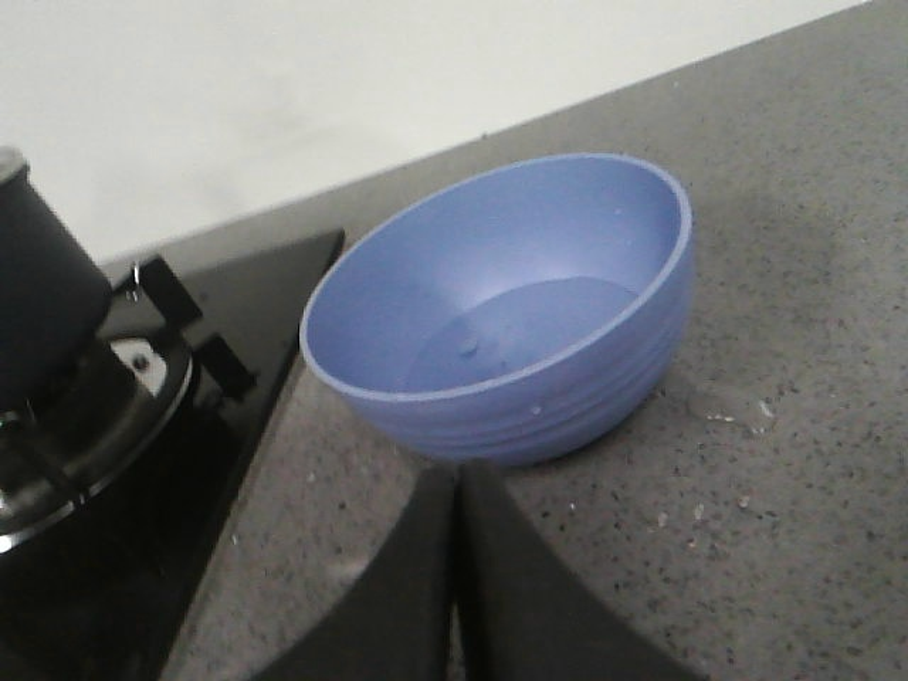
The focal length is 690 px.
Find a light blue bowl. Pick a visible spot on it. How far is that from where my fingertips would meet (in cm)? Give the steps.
Where the fingertips would meet: pixel (463, 514), depth ≈ 11.7 cm
Light blue bowl: pixel (505, 318), depth ≈ 32.6 cm
Forward = object depth - fingertip depth = 32.6 - 11.7 = 20.9 cm
Right of the fingertips ≈ 2.1 cm
Down from the fingertips ≈ -3.5 cm
Distance = sqrt(forward^2 + right^2 + down^2) = sqrt(20.9^2 + 2.1^2 + (-3.5)^2) = 21.3 cm
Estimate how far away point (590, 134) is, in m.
0.490
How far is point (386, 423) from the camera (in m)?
0.226
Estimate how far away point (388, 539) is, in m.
0.088
